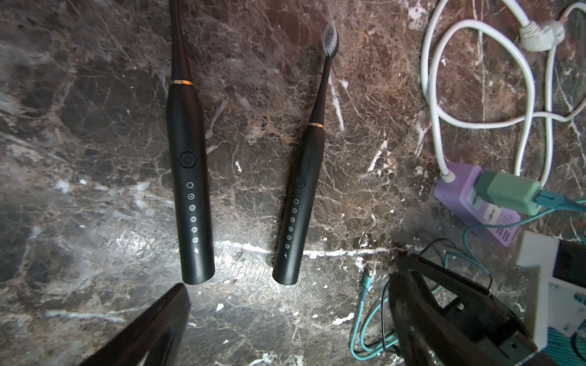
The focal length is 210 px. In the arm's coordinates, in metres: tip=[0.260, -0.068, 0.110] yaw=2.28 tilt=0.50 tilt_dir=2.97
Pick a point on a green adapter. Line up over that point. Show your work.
Green adapter: pixel (507, 191)
Spot straight below the gripper: (245, 221)
Error right in the picture ≈ 0.269 m
Error up in the picture ≈ 0.016 m
Picture right, in the arm's axes = (cos(yaw), sin(yaw)) = (cos(2.28), sin(2.28)) = (-0.651, 0.759)
Picture up, in the arm's axes = (-sin(yaw), cos(yaw)) = (-0.759, -0.651)
Move = error right × picture right + error up × picture up = 0.269 × (-0.651, 0.759) + 0.016 × (-0.759, -0.651) = (-0.187, 0.194) m
Target = tip + move = (0.260, -0.068) + (-0.187, 0.194) = (0.073, 0.126) m
Length of the move = √((-0.187)² + 0.194²) = 0.269 m
Lined up before the move (within 0.02 m)? 0.269 ≥ 0.02, so no
